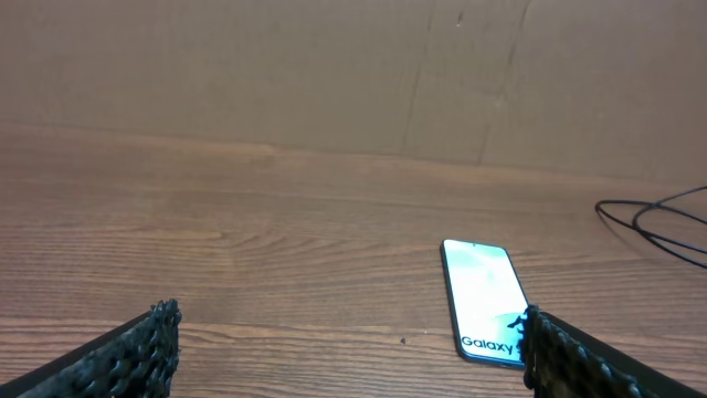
Prompt: The spot at pixel <408, 263> from the spot at pixel <688, 149>, distance? Measure in mm. Answer in JSON.
Response: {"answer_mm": 663}

Prompt: The phone @ <481, 292> from the spot at pixel <137, 174>, distance? Measure in mm. Answer in JSON.
Response: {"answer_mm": 446}

Prompt: The charger @ <653, 206> from the spot at pixel <514, 149>, distance? Measure in mm. Answer in JSON.
Response: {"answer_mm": 237}

Prompt: The spot at pixel <239, 56> from the spot at pixel <244, 213>, distance? Measure in mm. Answer in JSON.
Response: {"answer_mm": 266}

Prompt: Compute the depth of the charger @ <653, 206> in camera coordinates. Measure in mm. Answer in JSON.
Response: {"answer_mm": 588}

Prompt: Please identify which of the spot at pixel <137, 174> and the phone @ <481, 292> is nearest the camera. Answer in JSON.
Response: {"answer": "phone @ <481, 292>"}

Prompt: Which of the spot at pixel <688, 149> and the spot at pixel <244, 213> is at the front, depth-wise? Answer in JSON.
Response: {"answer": "spot at pixel <244, 213>"}

